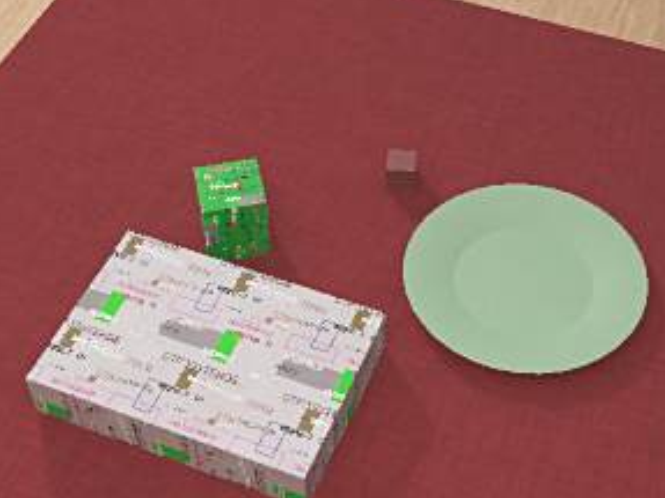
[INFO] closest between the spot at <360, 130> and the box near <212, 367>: the box near <212, 367>
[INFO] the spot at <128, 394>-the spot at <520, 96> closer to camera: the spot at <128, 394>
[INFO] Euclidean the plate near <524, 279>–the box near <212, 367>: 35 cm
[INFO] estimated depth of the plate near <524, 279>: 128 cm
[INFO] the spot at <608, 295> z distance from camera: 126 cm
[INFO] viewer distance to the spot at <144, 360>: 116 cm
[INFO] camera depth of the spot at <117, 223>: 135 cm
